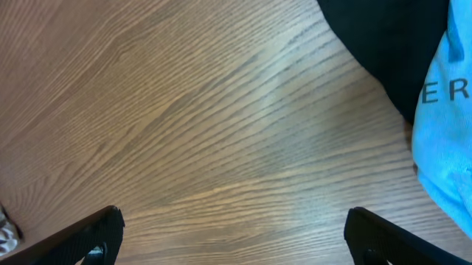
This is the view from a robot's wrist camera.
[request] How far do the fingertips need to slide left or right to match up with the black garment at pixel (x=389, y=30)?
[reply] Right by 11.4 centimeters
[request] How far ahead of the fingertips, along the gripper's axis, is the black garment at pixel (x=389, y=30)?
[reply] Roughly 12.0 centimeters
